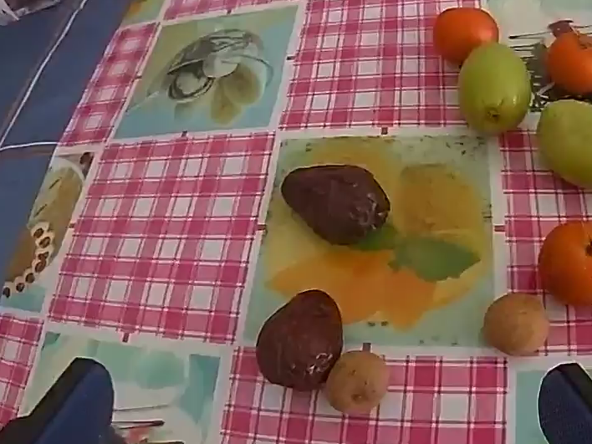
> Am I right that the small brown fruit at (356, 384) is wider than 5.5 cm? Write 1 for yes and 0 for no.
0
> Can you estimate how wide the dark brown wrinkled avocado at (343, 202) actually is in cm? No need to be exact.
4
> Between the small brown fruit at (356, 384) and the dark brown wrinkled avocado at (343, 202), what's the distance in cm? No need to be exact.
8
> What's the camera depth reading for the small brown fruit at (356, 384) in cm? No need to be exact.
19
